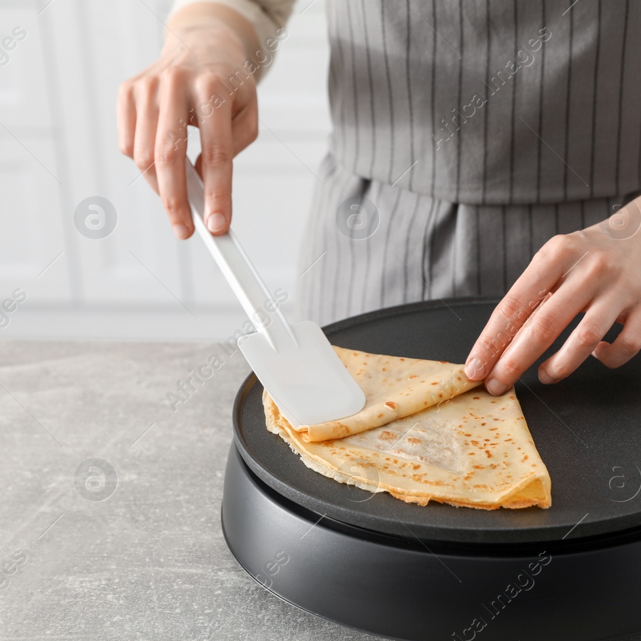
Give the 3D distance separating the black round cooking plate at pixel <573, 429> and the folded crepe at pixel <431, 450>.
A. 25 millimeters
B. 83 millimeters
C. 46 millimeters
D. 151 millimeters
B
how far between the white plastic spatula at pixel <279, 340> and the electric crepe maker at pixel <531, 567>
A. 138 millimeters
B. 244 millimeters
B
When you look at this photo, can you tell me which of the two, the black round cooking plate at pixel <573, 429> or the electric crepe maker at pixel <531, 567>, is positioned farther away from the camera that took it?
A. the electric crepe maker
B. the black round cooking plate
B
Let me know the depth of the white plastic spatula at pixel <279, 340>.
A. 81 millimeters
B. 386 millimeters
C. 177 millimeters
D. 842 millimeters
D
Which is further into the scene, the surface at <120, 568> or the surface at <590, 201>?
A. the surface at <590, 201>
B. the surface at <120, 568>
A
